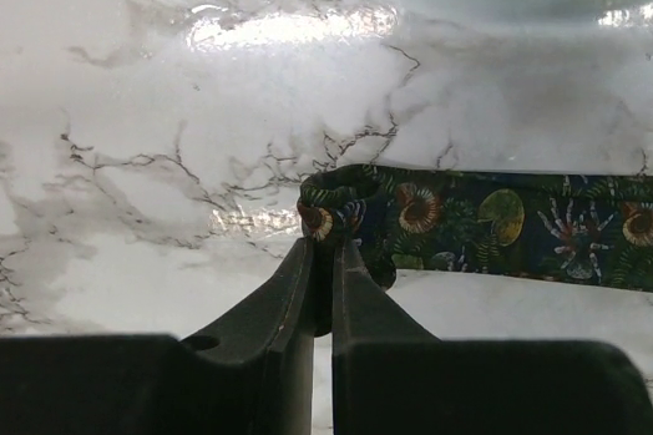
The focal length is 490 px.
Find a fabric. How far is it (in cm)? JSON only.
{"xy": [633, 233], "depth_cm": 19.2}
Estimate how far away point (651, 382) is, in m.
0.219
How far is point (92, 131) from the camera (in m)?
0.215
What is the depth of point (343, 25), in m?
0.194
